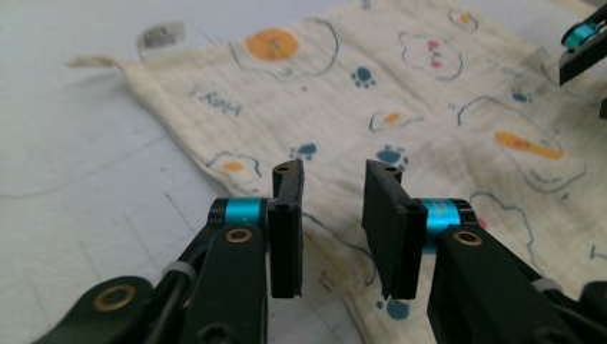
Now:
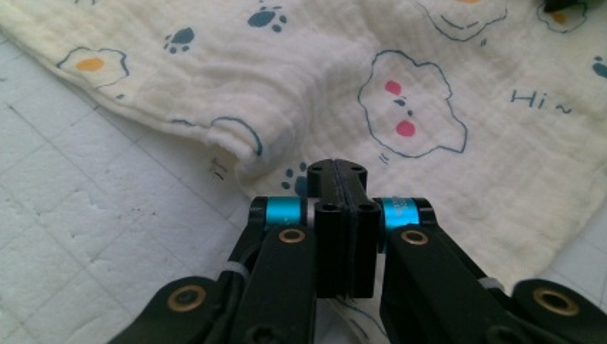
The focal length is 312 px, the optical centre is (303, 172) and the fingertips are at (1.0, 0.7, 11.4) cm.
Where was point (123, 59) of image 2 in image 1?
[256, 165]
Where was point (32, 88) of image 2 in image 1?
[184, 180]
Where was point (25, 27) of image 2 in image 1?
[187, 130]
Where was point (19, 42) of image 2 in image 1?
[180, 141]
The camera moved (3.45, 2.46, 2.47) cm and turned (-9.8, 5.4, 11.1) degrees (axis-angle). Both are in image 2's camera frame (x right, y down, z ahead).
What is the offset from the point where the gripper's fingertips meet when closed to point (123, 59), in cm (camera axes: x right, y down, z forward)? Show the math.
In image 1: (256, 165)
Lens distortion: small
With the camera's turn undone = (256, 165) rotated by (9.8, -5.4, -11.1) degrees = (219, 123)
Disparity in x = 219 - 123 = 96 px
Pixels from centre = 219 - 303 = -84 px
Depth = (focal length * move right - pixels from centre * move ahead) / disparity = (312 * 3.45 - (-84) * 2.47) / 96 = (1076.4 - (-207.48)) / 96 = 1283.88 / 96 = 13.4 cm
Right of the camera = (x - centre x) * depth / focal length = (123 - 303) * 13.4 / 312 = -7.7 cm
Down from the camera = (y - centre y) * depth / focal length = (59 - 172) * 13.4 / 312 = -4.9 cm
From the fingertips = (right, down, depth) - fingertips = (-7.7, -4.9, 13.4) - (1.0, 0.7, 11.4) = (-8.7, -5.6, 2.0) cm
If I closed now, would that point be between the fingertips? no
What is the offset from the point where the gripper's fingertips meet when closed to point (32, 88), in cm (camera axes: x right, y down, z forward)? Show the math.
In image 1: (184, 180)
Lens distortion: small
With the camera's turn undone = (184, 180) rotated by (9.8, -5.4, -11.1) degrees = (147, 153)
Disparity in x = 147 - 32 = 115 px
Pixels from centre = 147 - 303 = -156 px
Depth = (focal length * move right - pixels from centre * move ahead) / disparity = (312 * 3.45 - (-156) * 2.47) / 115 = (1076.4 - (-385.32)) / 115 = 1461.72 / 115 = 12.7 cm
Right of the camera: about -11.2 cm
Down from the camera: about -3.5 cm
From the fingertips = (right, down, depth) - fingertips = (-11.2, -3.5, 12.7) - (1.0, 0.7, 11.4) = (-12.2, -4.2, 1.3) cm
If I closed now, would that point be between the fingertips? no
